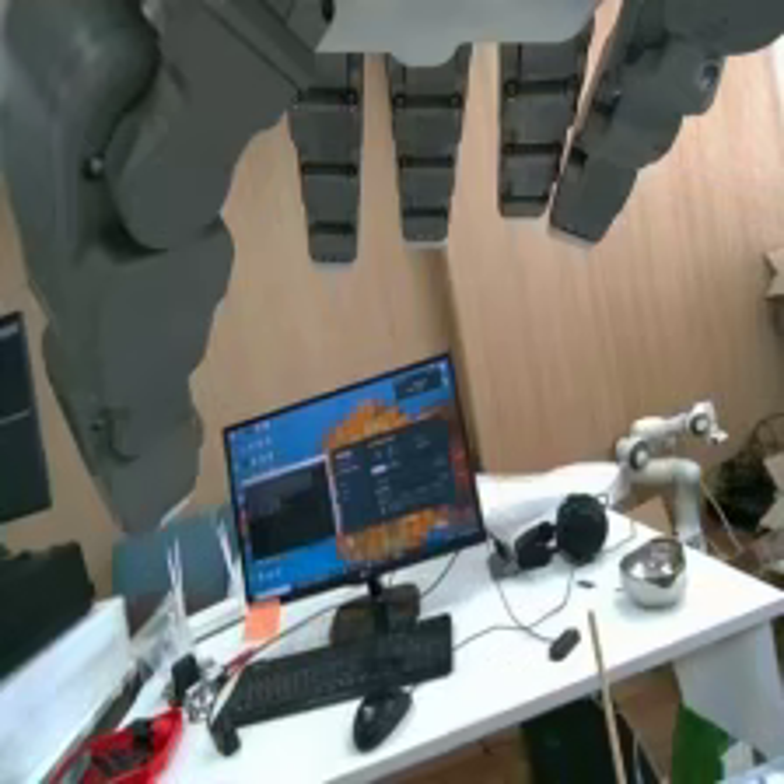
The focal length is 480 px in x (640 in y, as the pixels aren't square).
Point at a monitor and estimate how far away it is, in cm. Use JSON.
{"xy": [365, 481], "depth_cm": 106.2}
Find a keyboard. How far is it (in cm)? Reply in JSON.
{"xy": [264, 691], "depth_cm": 89.6}
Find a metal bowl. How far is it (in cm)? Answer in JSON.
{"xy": [656, 575], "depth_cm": 79.2}
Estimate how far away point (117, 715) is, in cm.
110.1
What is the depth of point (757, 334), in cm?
281.6
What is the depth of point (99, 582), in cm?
262.6
